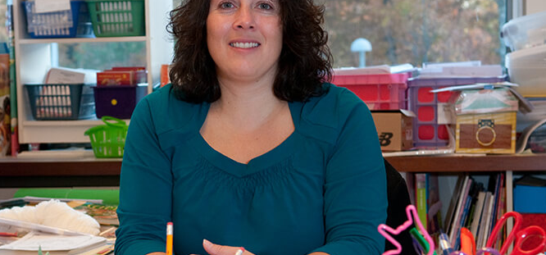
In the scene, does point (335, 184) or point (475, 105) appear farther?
point (475, 105)

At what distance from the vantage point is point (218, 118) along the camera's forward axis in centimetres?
155

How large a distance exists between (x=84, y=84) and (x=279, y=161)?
5.98ft

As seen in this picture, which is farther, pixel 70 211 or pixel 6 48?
pixel 6 48

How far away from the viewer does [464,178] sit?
288 centimetres

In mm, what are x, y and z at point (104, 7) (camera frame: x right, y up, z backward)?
(-662, 471, -2991)

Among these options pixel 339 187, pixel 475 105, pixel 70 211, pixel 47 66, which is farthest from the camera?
pixel 47 66

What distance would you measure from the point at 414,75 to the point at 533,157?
2.01 ft

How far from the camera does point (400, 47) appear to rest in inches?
132

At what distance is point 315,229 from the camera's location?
1.46m

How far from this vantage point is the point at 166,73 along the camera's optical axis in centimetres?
294

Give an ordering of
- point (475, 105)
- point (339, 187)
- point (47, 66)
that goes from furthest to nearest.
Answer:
point (47, 66), point (475, 105), point (339, 187)

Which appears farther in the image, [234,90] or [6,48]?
[6,48]

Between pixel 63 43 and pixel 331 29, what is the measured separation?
3.80ft

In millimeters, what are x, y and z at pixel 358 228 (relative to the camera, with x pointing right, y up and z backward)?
(153, -181, -1388)

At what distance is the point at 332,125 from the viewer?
1.49 meters

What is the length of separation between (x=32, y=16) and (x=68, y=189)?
2.79 ft

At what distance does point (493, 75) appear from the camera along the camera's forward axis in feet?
9.61

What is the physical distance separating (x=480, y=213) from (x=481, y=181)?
1.38ft

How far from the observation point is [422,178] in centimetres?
282

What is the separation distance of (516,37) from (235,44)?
1.80 m

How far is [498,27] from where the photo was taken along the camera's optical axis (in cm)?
335

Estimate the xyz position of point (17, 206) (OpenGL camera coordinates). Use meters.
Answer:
(-0.76, -0.23, -2.26)
